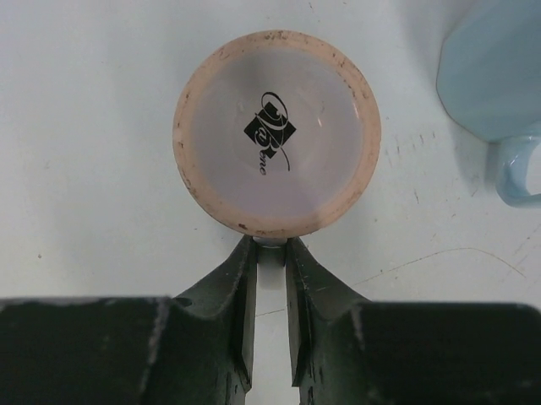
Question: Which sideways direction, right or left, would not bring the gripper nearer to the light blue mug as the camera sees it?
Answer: Left

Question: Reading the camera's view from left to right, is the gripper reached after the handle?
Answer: No

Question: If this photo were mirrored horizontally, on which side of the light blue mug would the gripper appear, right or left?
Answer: Right

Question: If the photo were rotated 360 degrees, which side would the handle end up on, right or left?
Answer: Right

